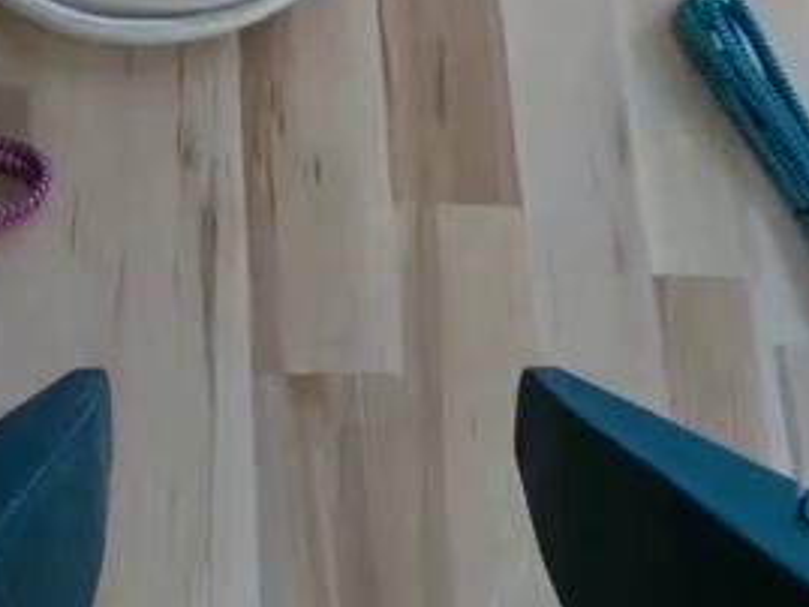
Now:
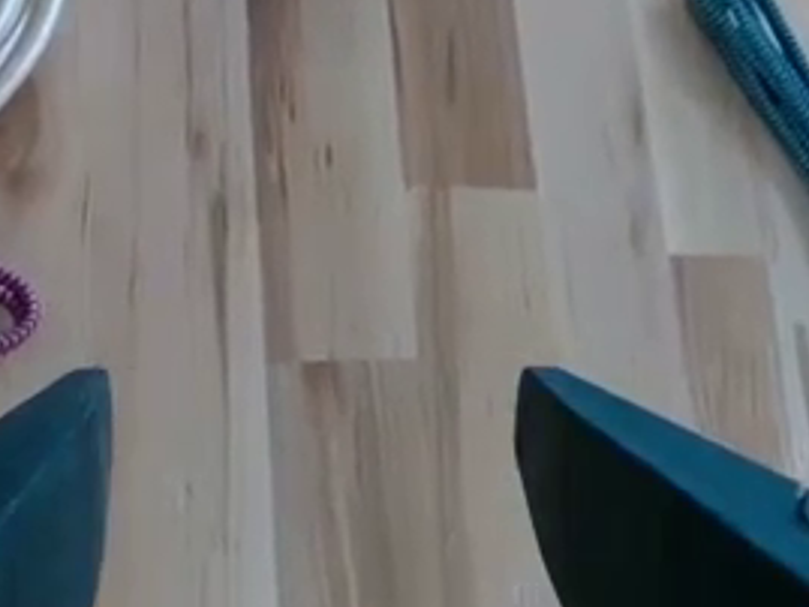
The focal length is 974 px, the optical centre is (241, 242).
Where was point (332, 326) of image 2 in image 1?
[319, 338]
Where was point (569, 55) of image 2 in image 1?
[557, 75]
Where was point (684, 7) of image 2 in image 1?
[669, 30]
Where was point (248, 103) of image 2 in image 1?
[238, 117]
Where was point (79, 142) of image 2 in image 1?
[70, 152]
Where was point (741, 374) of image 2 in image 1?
[721, 393]
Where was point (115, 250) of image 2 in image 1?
[104, 261]
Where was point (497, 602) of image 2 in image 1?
out of view
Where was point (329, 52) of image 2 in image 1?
[320, 67]
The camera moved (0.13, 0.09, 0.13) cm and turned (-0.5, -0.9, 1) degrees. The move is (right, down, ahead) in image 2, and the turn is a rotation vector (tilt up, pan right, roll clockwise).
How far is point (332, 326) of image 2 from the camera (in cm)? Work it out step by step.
Same point in image 1: (319, 338)
Lens distortion: small
Without the rotation = (319, 338) rotated by (0.5, 0.9, -1) degrees = (336, 328)
Shift in x = 336 - 332 = 4 px, too small to triangulate
Estimated depth ≈ 26.3 cm
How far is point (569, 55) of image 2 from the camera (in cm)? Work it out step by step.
Same point in image 1: (557, 75)
Lens distortion: small
Without the rotation = (557, 75) rotated by (0.5, 0.9, -1) degrees = (571, 60)
Shift in y = 60 - 55 = 5 px, too small to triangulate
Estimated depth ≈ 31.0 cm
